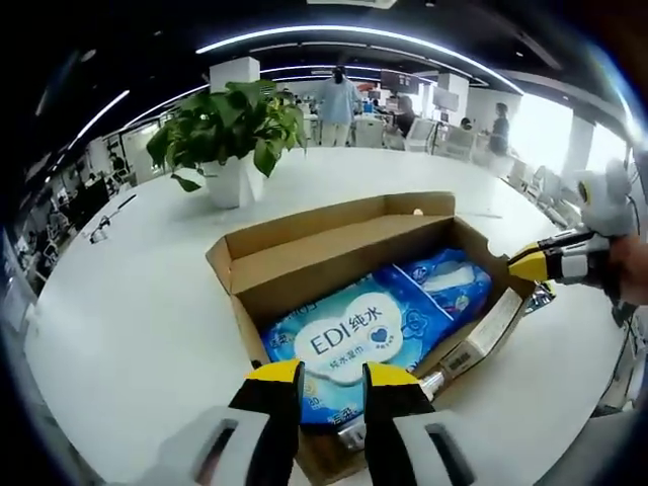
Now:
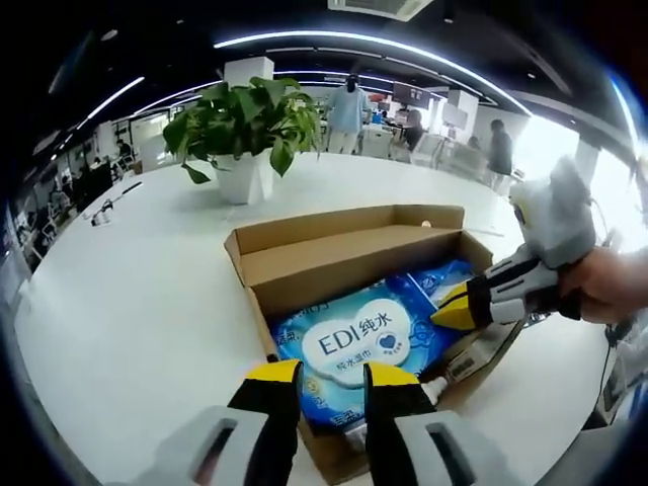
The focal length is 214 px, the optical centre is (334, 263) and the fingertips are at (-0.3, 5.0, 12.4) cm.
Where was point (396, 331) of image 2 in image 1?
[388, 324]
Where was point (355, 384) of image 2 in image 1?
[350, 381]
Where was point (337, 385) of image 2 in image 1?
[333, 384]
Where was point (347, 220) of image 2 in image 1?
[337, 215]
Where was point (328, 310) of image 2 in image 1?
[316, 310]
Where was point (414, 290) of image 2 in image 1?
[404, 281]
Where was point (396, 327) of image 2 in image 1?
[387, 320]
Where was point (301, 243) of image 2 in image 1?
[290, 243]
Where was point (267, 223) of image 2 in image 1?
[257, 225]
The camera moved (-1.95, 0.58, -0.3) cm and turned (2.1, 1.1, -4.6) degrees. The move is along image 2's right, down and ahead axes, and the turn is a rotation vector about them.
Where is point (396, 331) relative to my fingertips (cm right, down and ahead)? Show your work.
In image 1: (388, 324)
Lens distortion: too large to triangulate
Depth by eye ≈ 19.4 cm
Right of the camera ≈ 6.1 cm
Down from the camera ≈ 6.6 cm
Offset = (right, down, depth) − fingertips = (6.1, 6.6, 19.4) − (-0.3, 5.0, 12.4) = (6.4, 1.6, 7.0) cm
If I closed now, would that point be between the fingertips? no
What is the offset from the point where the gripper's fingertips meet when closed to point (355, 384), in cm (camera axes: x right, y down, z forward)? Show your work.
In image 1: (350, 381)
Lens distortion: too large to triangulate
Depth by eye ≈ 16.1 cm
Right of the camera ≈ 1.9 cm
Down from the camera ≈ 10.3 cm
Offset = (right, down, depth) − fingertips = (1.9, 10.3, 16.1) − (-0.3, 5.0, 12.4) = (2.2, 5.3, 3.7) cm
If I closed now, would that point be between the fingertips? no
